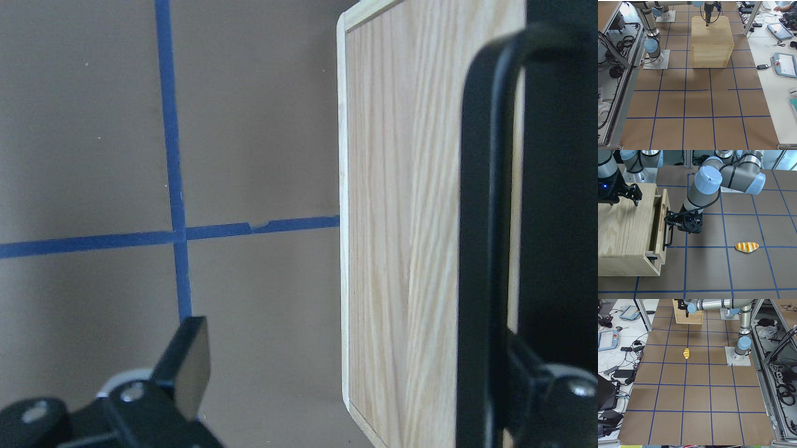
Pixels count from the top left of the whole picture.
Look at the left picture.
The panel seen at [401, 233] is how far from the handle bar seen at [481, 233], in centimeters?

Around 16.5 cm

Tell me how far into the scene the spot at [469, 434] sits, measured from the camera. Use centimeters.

Around 12.5 cm

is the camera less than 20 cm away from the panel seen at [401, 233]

No

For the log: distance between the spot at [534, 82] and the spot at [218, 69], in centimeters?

Around 23.6 cm

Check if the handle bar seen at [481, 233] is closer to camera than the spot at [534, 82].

Yes

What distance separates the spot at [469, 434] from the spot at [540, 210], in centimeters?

Around 7.2 cm

